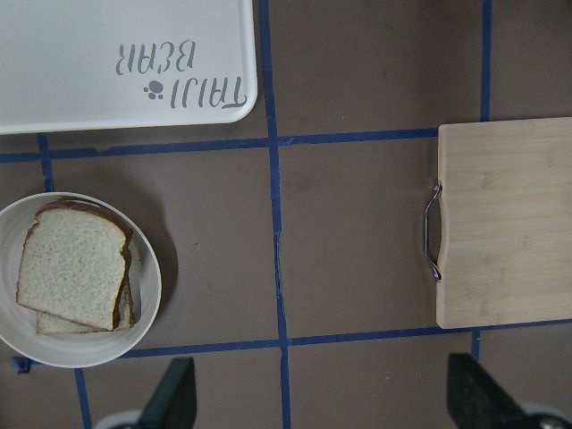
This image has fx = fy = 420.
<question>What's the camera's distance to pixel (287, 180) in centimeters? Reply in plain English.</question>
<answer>The image puts pixel (287, 180) at a depth of 46.2 centimeters.</answer>
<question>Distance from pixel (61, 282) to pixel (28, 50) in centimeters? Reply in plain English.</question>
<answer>In the real scene, pixel (28, 50) and pixel (61, 282) are separated by 24.0 centimeters, point to point.</answer>
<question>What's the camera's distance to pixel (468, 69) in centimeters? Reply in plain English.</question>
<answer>Seen from the camera, pixel (468, 69) lies at a depth of 44.9 centimeters.</answer>
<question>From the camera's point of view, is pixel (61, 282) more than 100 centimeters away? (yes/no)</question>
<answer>No.</answer>
